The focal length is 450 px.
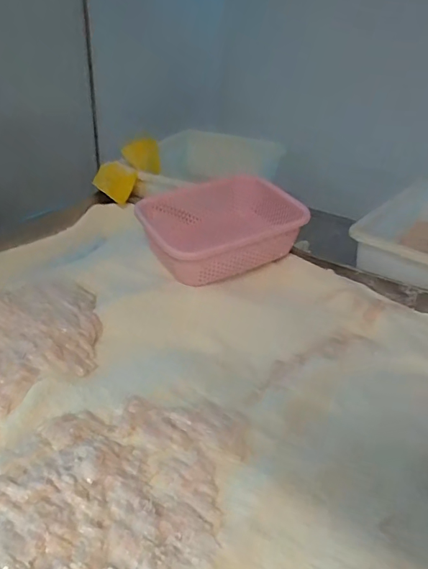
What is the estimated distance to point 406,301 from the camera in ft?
3.030

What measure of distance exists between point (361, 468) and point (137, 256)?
0.675m

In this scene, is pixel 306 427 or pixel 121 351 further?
pixel 121 351

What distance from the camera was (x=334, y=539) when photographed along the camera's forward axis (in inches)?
20.23

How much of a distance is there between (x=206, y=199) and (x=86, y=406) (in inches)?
23.47

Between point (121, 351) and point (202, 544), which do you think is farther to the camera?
point (121, 351)

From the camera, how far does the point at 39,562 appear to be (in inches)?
17.45

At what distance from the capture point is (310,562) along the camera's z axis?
48.9 cm

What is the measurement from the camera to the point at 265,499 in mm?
550

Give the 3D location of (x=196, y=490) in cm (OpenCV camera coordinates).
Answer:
(-2.1, 24.5, 54.3)

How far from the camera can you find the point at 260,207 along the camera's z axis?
105.4cm

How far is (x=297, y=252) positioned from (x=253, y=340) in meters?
0.280

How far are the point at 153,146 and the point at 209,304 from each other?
726 mm

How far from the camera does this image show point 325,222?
135.7 cm

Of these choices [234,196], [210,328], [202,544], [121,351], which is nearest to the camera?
[202,544]

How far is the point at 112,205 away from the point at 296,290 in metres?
0.610

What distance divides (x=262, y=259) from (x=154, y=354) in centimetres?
31.8

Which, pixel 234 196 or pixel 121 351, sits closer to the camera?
pixel 121 351

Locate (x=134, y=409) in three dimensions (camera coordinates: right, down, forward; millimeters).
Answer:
(-112, 175, 636)

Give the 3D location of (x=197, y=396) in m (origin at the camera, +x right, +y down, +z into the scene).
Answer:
(-0.026, 0.173, 0.704)

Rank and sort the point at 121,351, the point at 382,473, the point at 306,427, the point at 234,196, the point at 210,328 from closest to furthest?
1. the point at 382,473
2. the point at 306,427
3. the point at 121,351
4. the point at 210,328
5. the point at 234,196

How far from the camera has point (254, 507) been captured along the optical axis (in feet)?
1.766

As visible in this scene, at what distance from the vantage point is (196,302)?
2.943ft
